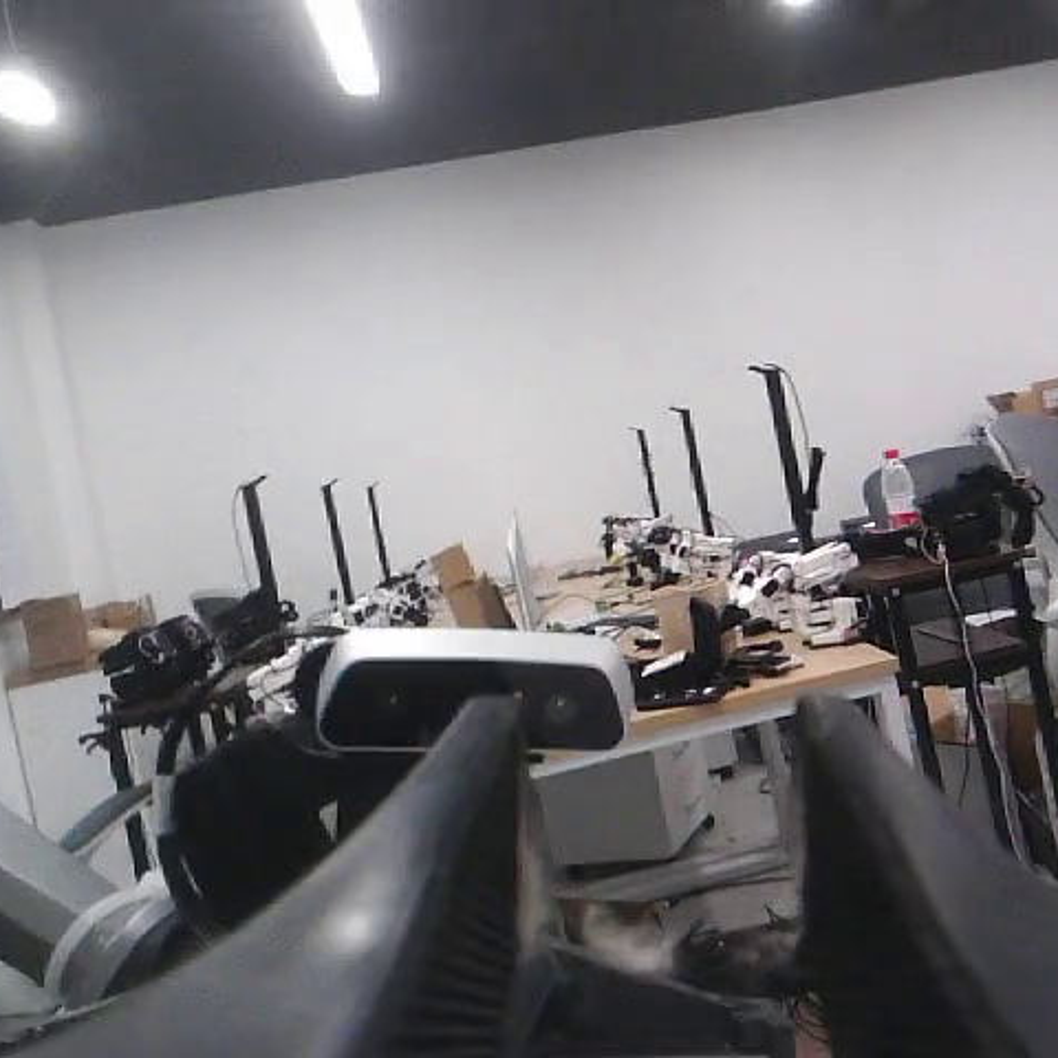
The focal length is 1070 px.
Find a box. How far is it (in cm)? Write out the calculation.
Position in the image: (54, 622)
Edge pixels: (49, 598), (62, 663)
Apparent size = √((62 − 49)² + (663 − 598)²) = 66 px
Real size ≈ 28.0 cm
Depth = focal length × real size / apparent size = 1070 × 28.0 / 66 = 453.9 cm
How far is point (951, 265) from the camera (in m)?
5.062
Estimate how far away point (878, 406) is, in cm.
502.9
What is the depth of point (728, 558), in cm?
321.5
